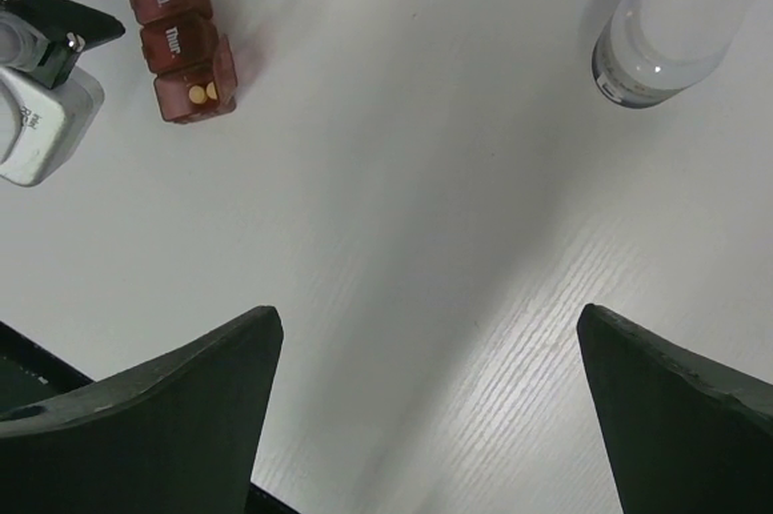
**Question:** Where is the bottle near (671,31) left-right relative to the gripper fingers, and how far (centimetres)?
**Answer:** 9.4 centimeters right.

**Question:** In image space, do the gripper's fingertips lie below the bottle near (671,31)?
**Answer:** Yes.

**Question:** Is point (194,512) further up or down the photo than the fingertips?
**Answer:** Down.

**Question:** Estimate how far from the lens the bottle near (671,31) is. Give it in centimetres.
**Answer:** 20.0 centimeters.

